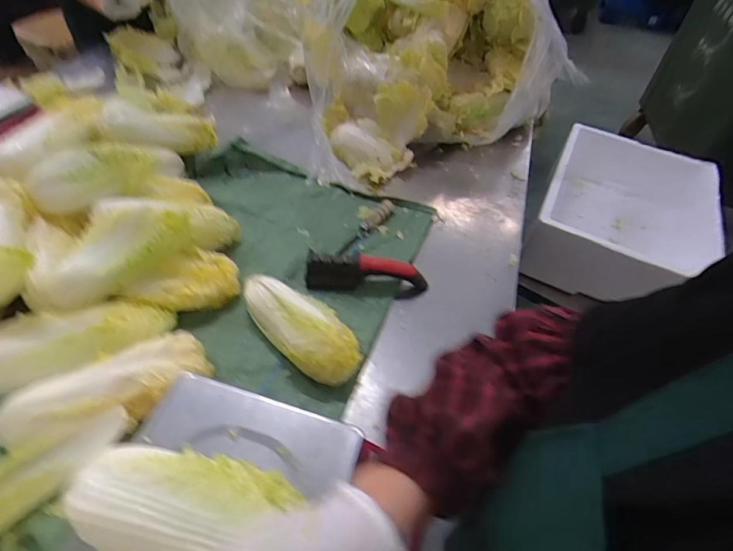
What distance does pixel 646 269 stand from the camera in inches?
41.01

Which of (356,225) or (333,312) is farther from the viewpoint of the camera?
(356,225)

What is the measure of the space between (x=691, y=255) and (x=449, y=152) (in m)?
0.81

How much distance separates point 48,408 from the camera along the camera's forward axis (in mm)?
489

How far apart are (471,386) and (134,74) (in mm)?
1283

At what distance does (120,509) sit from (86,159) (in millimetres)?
579

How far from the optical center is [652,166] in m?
1.30

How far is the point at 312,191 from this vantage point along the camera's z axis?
891 millimetres

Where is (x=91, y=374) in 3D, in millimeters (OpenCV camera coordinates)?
(-339, 121, 518)

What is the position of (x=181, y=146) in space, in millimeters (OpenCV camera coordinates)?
(-386, -268, 877)

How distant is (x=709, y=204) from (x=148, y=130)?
58.80 inches

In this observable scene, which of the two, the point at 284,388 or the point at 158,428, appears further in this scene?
the point at 284,388

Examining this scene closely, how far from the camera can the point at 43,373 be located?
0.53 meters

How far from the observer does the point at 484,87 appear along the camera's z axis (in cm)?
106.4

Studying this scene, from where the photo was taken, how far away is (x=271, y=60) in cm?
128.9

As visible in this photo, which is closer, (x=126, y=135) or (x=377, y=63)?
(x=126, y=135)

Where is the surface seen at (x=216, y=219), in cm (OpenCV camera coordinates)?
(-25.5, -9.5, 71.9)

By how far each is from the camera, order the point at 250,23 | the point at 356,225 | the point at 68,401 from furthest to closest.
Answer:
the point at 250,23
the point at 356,225
the point at 68,401

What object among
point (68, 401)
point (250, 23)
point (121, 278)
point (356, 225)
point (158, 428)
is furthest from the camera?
point (250, 23)

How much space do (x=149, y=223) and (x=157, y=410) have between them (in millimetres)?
300

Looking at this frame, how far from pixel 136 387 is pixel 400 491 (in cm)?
39.3

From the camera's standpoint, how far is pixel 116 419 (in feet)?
1.59

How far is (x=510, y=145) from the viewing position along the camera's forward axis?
108.9 cm
